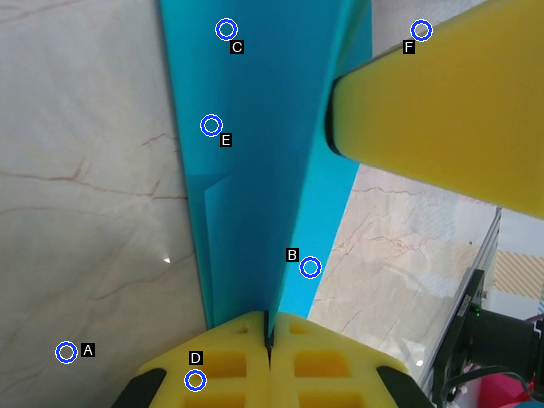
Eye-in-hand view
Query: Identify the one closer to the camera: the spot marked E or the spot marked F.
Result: the spot marked E
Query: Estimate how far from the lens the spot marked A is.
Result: 58 millimetres
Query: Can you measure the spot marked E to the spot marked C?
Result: 19 millimetres
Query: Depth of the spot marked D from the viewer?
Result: 60 millimetres
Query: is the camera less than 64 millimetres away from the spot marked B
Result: nope
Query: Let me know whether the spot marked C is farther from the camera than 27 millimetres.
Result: yep
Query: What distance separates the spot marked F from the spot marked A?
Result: 199 millimetres
